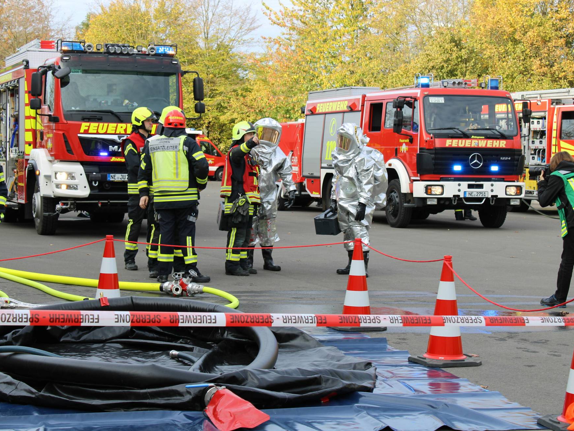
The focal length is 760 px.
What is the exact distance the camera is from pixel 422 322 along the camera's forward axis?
4495mm

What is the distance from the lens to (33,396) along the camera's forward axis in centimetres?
423

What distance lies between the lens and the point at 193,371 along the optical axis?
14.8ft

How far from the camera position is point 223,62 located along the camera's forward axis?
148ft

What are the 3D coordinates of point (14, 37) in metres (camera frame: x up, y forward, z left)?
(9.62, 40.94, 14.75)

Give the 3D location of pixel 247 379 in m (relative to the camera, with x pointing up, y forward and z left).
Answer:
(-0.95, 4.40, 0.23)

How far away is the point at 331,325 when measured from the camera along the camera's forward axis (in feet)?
14.1

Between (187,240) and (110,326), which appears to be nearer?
(110,326)

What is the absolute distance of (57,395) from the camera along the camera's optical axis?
170 inches

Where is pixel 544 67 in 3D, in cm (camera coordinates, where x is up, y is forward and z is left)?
(626, 3261, -1092)

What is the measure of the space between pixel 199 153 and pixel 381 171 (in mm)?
2519

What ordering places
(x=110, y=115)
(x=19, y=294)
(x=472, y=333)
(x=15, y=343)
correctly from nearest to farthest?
1. (x=15, y=343)
2. (x=472, y=333)
3. (x=19, y=294)
4. (x=110, y=115)

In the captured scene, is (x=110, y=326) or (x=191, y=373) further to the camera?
(x=110, y=326)

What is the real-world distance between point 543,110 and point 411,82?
586 inches

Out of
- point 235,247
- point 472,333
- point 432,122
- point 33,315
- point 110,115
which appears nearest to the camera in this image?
point 33,315

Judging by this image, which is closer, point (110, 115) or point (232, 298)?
point (232, 298)

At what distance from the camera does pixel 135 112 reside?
10185 mm

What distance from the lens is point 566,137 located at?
1935 centimetres

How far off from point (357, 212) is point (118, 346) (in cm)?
464

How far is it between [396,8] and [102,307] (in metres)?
38.8

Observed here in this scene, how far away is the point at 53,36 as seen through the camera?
143ft

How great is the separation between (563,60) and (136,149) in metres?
27.1

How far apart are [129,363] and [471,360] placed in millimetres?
2534
